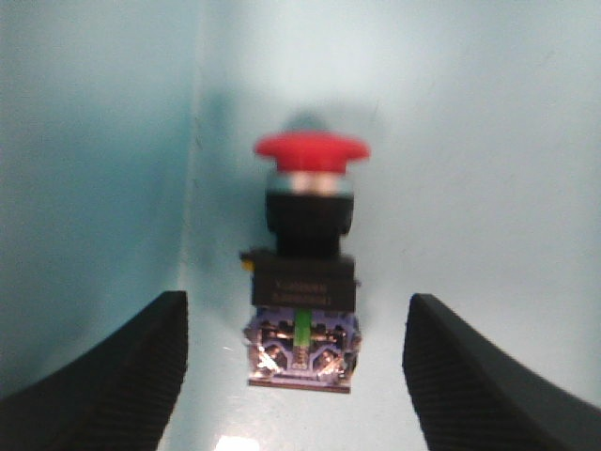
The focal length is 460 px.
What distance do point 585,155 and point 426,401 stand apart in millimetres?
128

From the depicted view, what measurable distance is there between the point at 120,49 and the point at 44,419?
0.363 feet

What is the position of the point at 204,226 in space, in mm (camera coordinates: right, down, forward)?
(-36, 5, 181)

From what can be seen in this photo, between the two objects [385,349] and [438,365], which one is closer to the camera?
[438,365]

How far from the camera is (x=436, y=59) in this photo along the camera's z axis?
0.182 metres

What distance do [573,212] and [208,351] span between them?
150 millimetres

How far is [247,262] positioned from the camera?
151 millimetres

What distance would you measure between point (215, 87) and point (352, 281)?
95mm

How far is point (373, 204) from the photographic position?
18.2cm

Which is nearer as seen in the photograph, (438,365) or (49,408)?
(49,408)

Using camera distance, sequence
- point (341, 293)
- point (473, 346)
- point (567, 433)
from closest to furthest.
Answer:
1. point (567, 433)
2. point (473, 346)
3. point (341, 293)

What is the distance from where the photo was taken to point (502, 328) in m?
0.182

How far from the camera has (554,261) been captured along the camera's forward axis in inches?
7.05

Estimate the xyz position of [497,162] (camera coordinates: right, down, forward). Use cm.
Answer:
(7.7, -2.0, 18.0)

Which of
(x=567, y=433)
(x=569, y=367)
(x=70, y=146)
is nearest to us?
(x=567, y=433)

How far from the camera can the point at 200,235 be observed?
0.592 ft

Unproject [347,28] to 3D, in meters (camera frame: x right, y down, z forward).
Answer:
(0.020, -0.073, 0.183)

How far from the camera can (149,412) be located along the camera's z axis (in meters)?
0.090

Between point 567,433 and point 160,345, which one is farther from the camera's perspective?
point 160,345

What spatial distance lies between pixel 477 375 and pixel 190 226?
127 mm

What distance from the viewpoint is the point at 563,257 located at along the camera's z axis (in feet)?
0.587

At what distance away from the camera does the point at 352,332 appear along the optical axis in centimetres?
14.9

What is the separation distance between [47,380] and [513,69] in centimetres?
18.2
